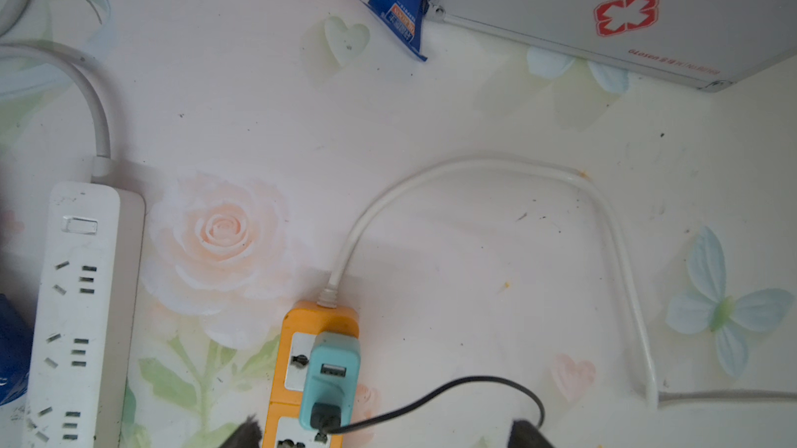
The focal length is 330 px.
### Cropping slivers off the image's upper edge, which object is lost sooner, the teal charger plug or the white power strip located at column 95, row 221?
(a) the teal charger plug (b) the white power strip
(b)

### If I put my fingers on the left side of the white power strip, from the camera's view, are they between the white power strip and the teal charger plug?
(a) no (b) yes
(a)

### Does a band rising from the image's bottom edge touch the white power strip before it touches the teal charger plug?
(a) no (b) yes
(a)

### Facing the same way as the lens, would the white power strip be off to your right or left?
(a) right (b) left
(b)

